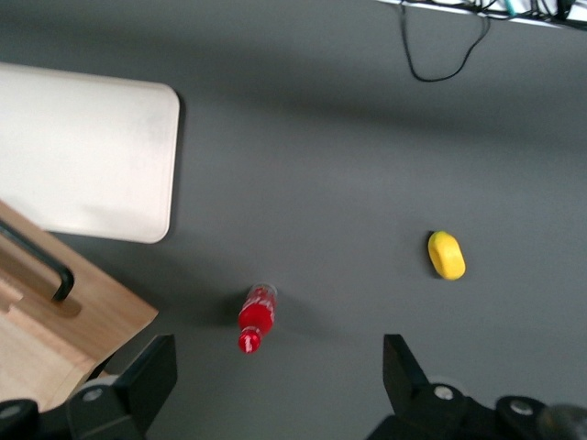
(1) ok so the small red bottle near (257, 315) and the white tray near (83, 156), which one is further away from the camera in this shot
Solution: the white tray
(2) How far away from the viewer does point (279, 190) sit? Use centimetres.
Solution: 62.0 cm
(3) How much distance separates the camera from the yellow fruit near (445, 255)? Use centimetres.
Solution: 58.4 cm
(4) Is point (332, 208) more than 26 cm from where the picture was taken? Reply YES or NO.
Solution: YES
